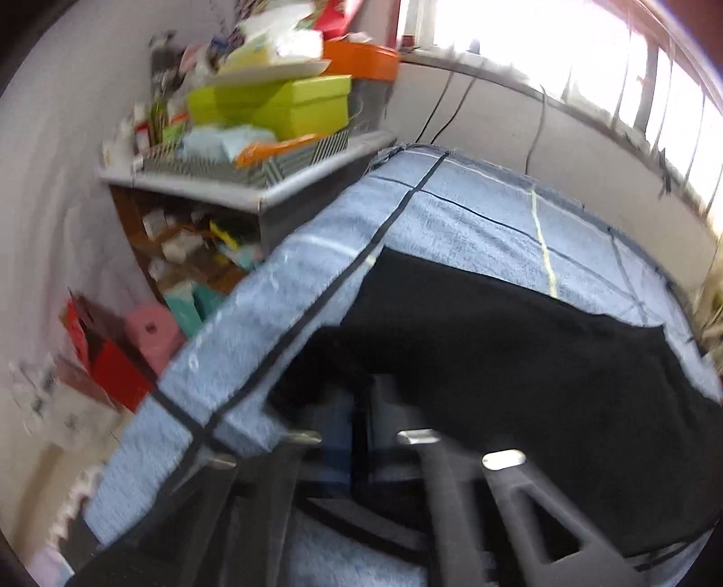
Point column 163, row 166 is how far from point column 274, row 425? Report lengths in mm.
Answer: 465 millimetres
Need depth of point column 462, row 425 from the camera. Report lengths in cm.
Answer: 12.1 centimetres
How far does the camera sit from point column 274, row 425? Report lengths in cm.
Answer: 11.2 centimetres
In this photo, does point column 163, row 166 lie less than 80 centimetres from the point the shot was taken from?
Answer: Yep
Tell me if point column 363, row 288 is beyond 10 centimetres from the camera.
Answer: Yep
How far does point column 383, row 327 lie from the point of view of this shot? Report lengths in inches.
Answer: 5.7 inches
